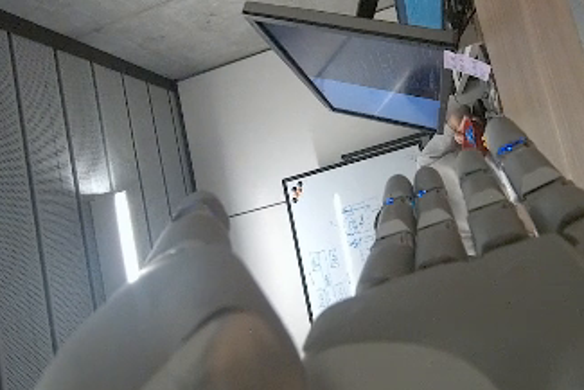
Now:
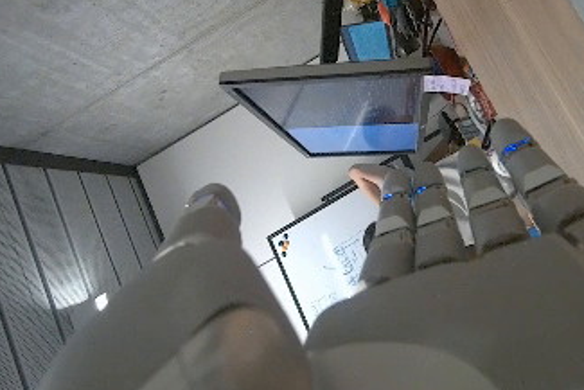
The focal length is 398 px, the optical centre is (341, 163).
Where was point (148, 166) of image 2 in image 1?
[188, 84]
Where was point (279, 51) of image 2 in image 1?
[332, 0]
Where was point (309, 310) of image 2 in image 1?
[309, 264]
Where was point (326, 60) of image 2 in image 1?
[359, 15]
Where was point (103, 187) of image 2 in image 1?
[142, 94]
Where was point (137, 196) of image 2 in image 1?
[173, 110]
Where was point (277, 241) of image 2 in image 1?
[291, 186]
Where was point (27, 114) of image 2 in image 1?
[82, 6]
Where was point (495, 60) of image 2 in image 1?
[506, 50]
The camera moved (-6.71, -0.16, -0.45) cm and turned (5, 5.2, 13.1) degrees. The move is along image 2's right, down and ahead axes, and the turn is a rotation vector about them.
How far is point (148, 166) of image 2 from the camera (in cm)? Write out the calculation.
In image 1: (188, 84)
Lens distortion: small, but non-square pixels can throw off triangulation
Depth by eye ≈ 267.5 cm
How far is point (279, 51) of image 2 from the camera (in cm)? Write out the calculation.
In image 1: (332, 0)
Lens distortion: small, but non-square pixels can throw off triangulation
Depth by eye ≈ 223.5 cm
